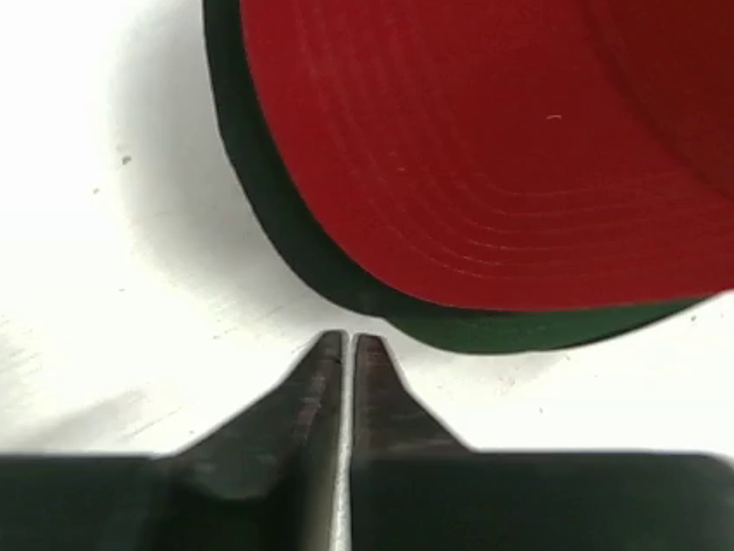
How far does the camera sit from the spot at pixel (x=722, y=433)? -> 15.1 in.
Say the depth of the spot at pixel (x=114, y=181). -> 9.2 in.
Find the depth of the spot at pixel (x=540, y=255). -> 6.7 in.
